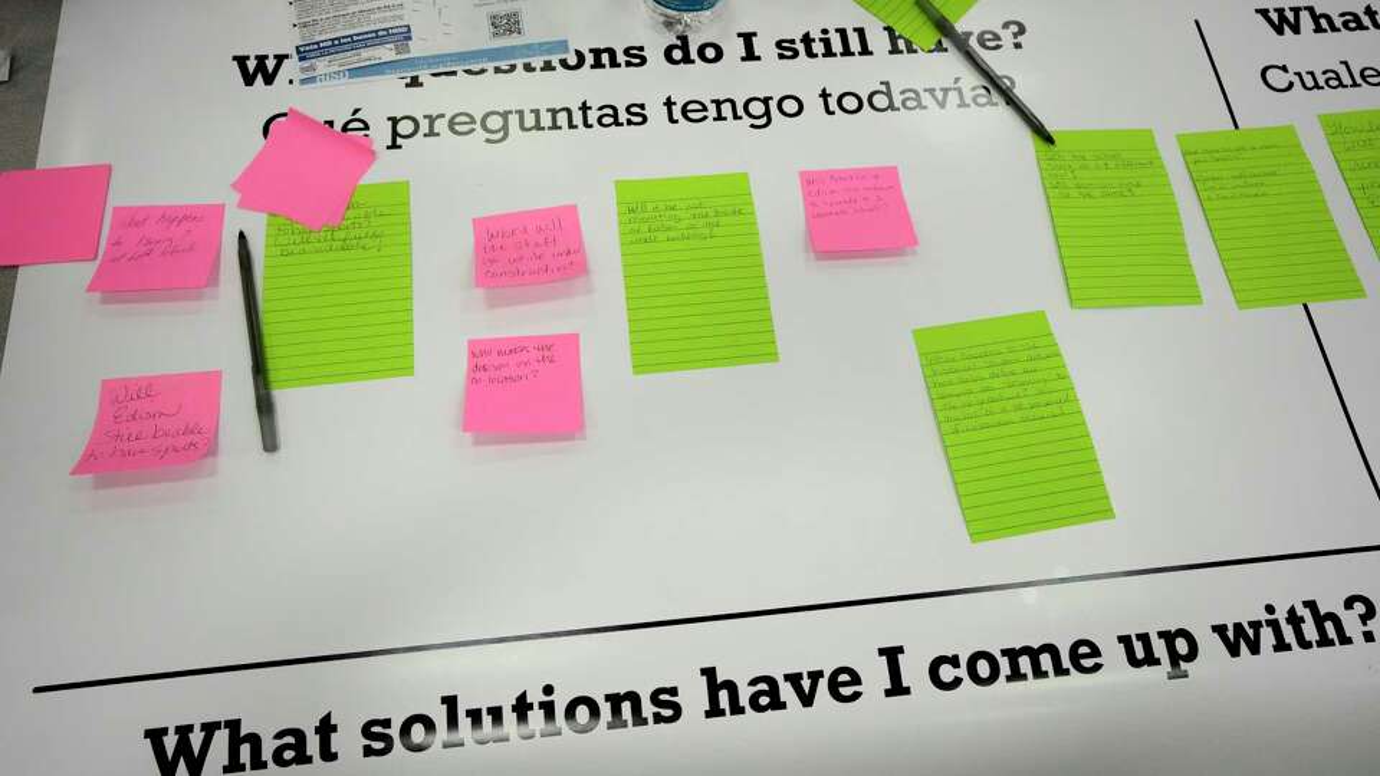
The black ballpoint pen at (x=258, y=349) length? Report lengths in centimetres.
~13 cm
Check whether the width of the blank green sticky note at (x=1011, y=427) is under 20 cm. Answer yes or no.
yes
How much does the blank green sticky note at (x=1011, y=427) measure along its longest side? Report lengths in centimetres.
~14 cm
